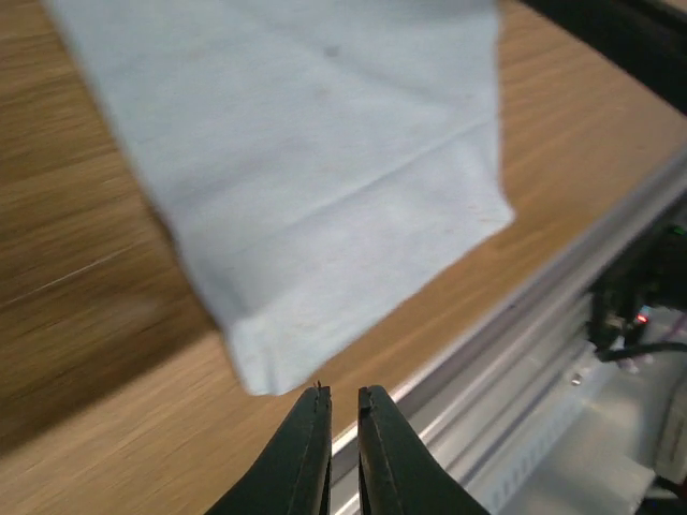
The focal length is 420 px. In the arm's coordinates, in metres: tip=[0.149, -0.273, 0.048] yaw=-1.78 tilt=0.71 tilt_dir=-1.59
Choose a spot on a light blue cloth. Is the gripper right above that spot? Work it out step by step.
Light blue cloth: at (308, 140)
Spot straight below the gripper: (258, 346)
Gap right in the picture ≈ 0.020 m
Gap up in the picture ≈ 0.057 m
Picture right, in the arm's axes = (cos(yaw), sin(yaw)) = (cos(-1.78), sin(-1.78)) = (-0.208, -0.978)
Picture up, in the arm's axes = (-sin(yaw), cos(yaw)) = (0.978, -0.208)
Move = gap right × picture right + gap up × picture up = 0.020 × (-0.208, -0.978) + 0.057 × (0.978, -0.208) = (0.052, -0.031) m
New position = tip + move = (0.149, -0.273) + (0.052, -0.031) = (0.201, -0.304) m
Distance to move = √(0.052² + (-0.031)²) = 0.061 m
Lined up (within 0.02 m)? 0.061 ≥ 0.02, so no
